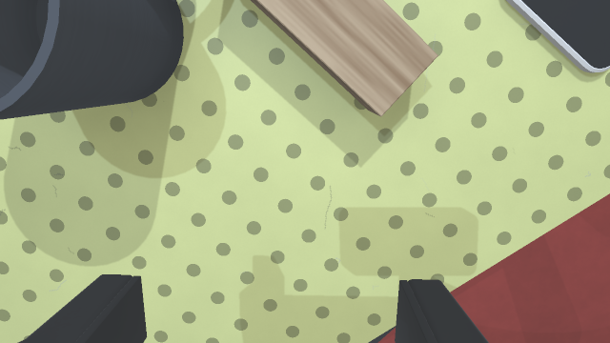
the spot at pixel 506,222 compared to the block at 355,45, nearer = block at 355,45
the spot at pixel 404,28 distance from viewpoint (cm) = 17
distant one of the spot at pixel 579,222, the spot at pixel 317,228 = spot at pixel 579,222
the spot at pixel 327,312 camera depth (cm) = 25
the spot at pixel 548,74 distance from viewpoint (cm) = 22
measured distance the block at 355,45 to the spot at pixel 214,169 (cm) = 11
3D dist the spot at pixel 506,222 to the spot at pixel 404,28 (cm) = 14
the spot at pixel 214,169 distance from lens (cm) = 23
